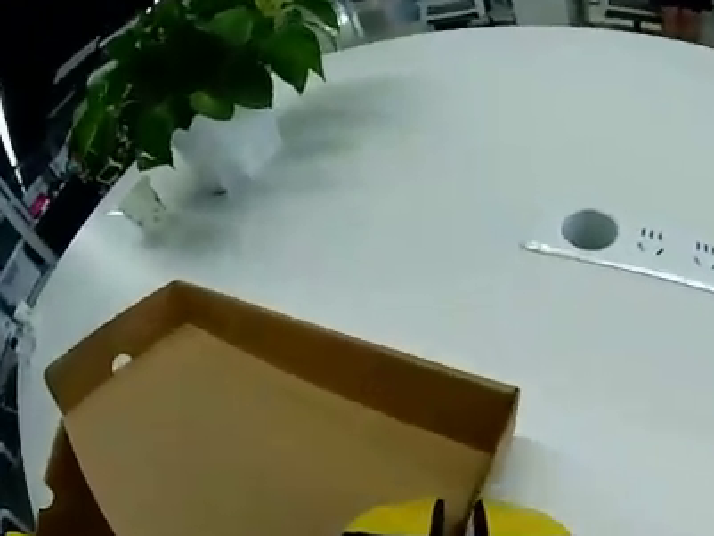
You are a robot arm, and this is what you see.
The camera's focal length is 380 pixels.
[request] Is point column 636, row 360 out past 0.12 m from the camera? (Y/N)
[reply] Y
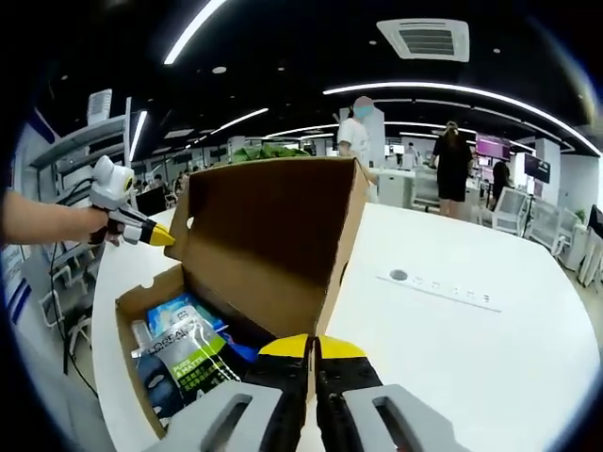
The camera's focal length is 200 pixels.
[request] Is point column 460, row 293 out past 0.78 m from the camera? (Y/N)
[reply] N
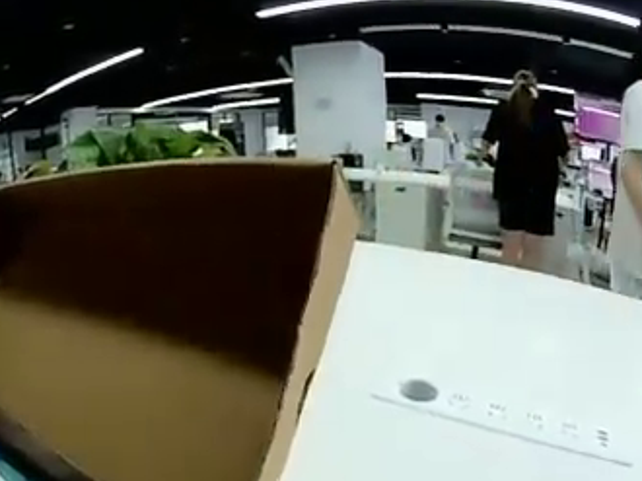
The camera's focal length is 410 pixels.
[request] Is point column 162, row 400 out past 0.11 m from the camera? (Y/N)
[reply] Y
